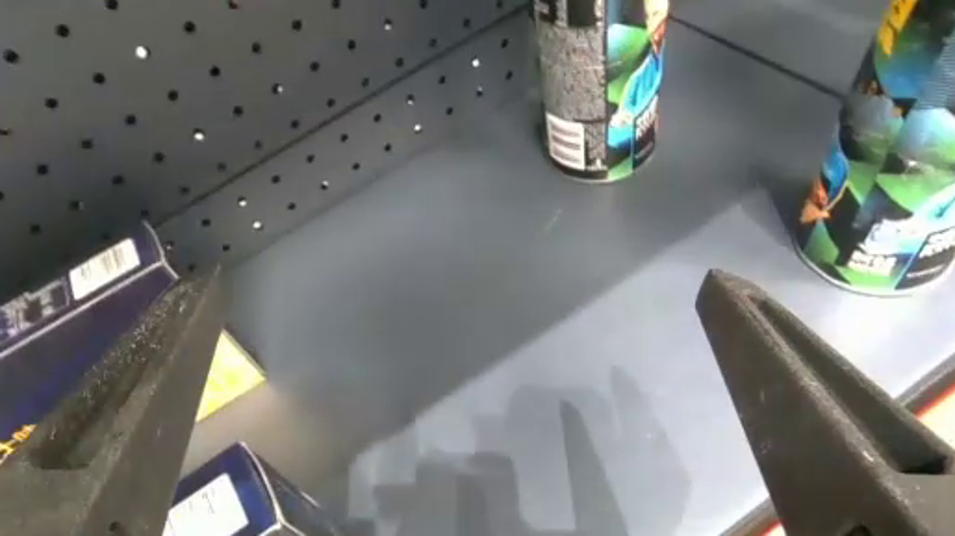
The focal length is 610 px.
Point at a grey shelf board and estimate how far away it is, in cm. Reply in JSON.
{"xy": [492, 408], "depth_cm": 29.4}
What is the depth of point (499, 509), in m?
0.266
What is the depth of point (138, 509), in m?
0.085
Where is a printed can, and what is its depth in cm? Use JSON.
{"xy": [598, 15], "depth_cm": 27.7}
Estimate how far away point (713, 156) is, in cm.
35.4
